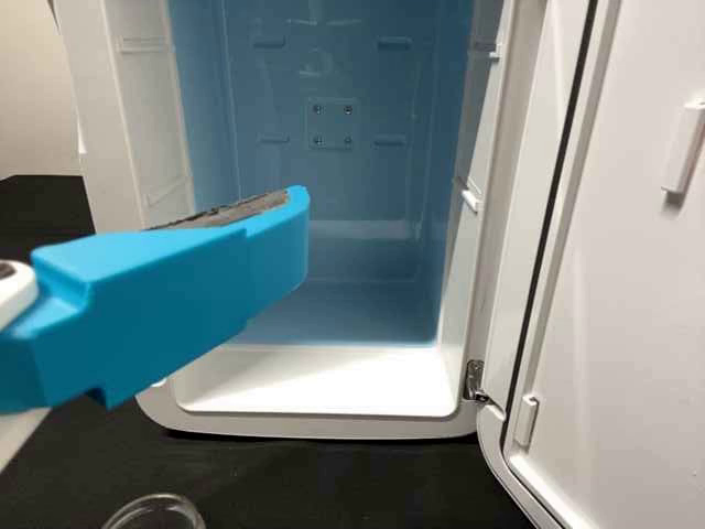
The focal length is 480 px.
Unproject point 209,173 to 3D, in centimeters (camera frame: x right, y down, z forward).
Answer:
(-12.8, -8.0, 43.1)

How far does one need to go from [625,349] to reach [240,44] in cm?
39.6

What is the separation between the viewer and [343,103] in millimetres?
467

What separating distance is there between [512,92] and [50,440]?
0.426 meters

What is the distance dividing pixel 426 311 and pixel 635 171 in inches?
11.21

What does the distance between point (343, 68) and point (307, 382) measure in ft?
0.951

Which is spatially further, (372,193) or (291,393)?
(372,193)

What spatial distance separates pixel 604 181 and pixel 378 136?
28.2cm

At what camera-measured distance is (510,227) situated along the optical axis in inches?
11.39

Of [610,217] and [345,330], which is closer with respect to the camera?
[610,217]

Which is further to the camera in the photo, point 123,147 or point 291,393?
point 291,393

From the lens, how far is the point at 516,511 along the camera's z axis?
332 mm

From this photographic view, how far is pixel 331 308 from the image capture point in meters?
0.496

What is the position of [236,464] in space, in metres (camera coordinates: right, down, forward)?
(-0.089, 0.153, 0.368)

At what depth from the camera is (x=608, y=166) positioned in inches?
8.93

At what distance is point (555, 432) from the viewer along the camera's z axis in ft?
0.941

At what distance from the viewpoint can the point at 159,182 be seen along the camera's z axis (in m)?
0.347

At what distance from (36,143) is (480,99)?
45.15 inches

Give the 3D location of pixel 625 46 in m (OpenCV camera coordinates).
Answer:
(0.118, -0.094, 0.211)

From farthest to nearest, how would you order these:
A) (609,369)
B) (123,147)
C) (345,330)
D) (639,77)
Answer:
(345,330)
(123,147)
(609,369)
(639,77)

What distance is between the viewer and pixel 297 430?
0.379 meters

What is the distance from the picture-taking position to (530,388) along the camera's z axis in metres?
0.299

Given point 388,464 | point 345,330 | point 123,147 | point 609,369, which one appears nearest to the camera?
point 609,369
